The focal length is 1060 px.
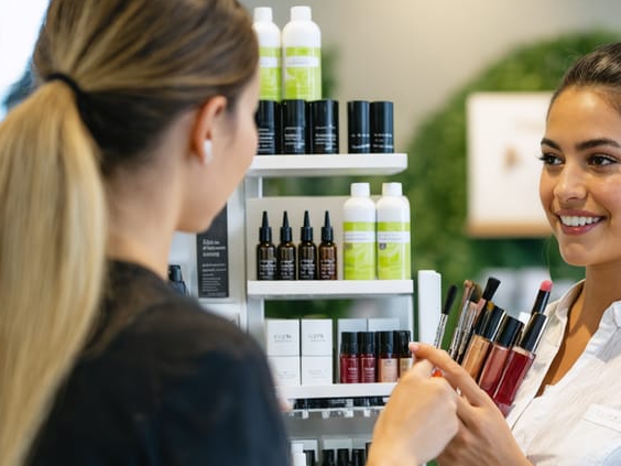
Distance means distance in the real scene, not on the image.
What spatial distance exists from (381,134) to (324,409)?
494 mm

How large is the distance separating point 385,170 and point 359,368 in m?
0.35

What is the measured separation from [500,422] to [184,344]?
659 mm

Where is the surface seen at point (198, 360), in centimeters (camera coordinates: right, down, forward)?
(-7, 8, 69)

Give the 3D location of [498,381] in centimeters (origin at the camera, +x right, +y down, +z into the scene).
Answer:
(25, 20, 138)

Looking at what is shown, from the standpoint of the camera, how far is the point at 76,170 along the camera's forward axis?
0.73 metres

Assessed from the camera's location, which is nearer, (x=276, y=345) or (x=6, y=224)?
(x=6, y=224)

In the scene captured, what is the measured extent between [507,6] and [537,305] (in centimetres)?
259

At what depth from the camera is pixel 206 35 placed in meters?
0.77

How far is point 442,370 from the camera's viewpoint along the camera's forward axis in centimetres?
125

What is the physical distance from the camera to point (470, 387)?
1248 millimetres

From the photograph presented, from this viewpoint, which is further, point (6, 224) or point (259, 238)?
point (259, 238)

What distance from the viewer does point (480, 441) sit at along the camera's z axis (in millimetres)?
1251

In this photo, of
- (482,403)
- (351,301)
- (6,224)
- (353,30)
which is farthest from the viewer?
(353,30)

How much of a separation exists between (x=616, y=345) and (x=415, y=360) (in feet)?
0.89

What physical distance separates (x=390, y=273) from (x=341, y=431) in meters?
0.34

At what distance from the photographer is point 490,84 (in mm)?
3720

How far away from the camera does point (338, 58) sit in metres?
3.77

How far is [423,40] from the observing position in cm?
377

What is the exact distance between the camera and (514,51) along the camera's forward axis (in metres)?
3.73

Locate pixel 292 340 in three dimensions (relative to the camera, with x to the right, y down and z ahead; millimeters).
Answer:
(-32, 192, 1883)

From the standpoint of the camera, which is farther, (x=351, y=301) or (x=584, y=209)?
(x=351, y=301)

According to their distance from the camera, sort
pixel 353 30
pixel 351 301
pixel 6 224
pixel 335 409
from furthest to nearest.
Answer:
pixel 353 30, pixel 351 301, pixel 335 409, pixel 6 224
